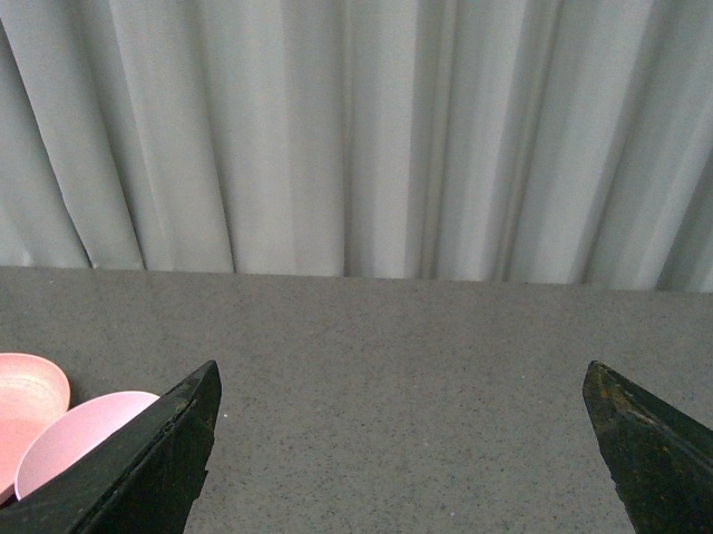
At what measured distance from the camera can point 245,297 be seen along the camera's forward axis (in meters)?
0.629

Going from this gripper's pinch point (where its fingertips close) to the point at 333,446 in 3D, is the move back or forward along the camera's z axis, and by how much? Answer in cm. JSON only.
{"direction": "forward", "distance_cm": 32.1}

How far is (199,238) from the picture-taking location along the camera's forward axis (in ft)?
2.145

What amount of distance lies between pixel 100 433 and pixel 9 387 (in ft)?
0.532

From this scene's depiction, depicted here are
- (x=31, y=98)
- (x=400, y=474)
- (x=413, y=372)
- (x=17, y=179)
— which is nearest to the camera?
(x=400, y=474)

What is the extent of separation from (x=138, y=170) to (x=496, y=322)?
1.744 feet

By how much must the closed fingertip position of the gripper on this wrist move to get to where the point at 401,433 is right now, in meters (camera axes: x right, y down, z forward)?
(0.036, 0.136, 0.335)

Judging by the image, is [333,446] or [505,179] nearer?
[333,446]

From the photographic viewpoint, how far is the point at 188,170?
0.593 m

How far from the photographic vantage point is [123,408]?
0.408 metres

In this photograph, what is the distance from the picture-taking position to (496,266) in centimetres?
70.6

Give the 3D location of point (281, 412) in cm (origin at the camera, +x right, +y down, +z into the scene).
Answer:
(-7.8, 14.4, 45.6)

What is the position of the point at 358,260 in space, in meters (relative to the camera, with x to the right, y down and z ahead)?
(0.002, -0.018, 0.705)

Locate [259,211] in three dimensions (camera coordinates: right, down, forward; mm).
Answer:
(-142, -88, 642)

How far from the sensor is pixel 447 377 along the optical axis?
0.499m

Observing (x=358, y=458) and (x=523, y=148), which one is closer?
(x=358, y=458)

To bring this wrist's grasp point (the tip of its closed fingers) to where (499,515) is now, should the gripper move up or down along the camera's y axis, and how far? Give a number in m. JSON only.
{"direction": "down", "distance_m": 0.180}

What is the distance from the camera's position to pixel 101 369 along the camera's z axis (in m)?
0.510

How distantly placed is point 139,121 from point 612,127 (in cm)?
59.4

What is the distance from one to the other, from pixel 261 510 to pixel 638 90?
0.639m

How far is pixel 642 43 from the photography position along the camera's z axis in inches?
20.12

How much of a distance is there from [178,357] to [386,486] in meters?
0.289

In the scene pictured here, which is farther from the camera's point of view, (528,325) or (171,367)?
(528,325)

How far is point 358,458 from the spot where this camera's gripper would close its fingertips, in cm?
34.6

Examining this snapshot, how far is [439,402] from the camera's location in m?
0.469

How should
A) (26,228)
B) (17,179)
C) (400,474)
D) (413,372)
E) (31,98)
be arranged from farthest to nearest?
(26,228), (17,179), (31,98), (413,372), (400,474)

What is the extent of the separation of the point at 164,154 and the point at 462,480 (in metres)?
0.519
